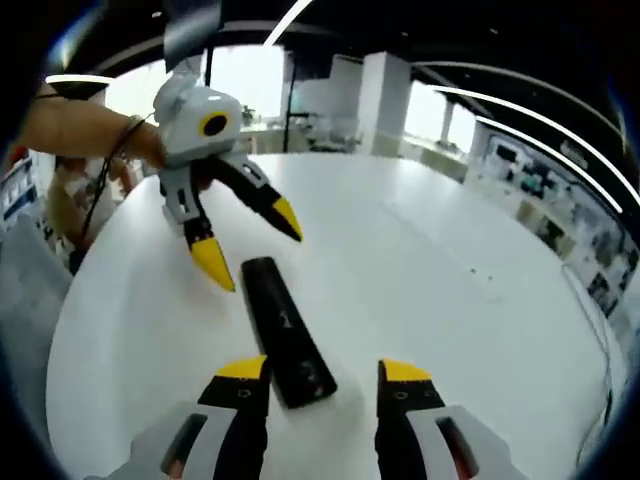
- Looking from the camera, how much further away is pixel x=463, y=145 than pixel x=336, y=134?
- 0.890 m.
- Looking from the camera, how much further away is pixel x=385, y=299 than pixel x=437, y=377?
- 0.068 m.
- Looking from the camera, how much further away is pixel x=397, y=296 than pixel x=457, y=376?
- 0.075 m.
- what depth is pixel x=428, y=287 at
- 0.228 m.
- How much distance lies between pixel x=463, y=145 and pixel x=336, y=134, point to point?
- 3.266 m.
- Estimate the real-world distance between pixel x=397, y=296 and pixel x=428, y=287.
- 0.049 m.
